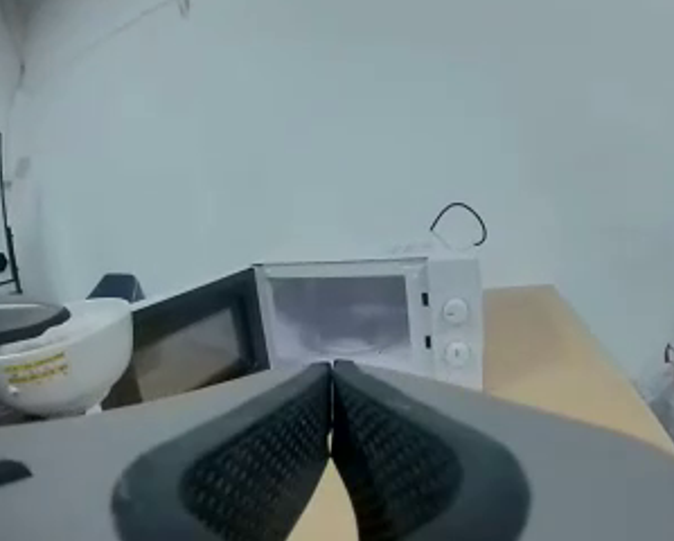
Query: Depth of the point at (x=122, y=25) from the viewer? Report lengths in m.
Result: About 1.242 m
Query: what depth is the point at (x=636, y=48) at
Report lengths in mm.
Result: About 680 mm
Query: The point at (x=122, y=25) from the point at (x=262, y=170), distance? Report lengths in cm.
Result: About 115.6 cm
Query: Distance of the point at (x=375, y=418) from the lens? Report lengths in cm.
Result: About 9.6 cm
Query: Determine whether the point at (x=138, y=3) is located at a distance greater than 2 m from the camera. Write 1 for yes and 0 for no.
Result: 0
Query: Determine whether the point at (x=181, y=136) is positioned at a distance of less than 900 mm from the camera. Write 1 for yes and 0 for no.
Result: 0
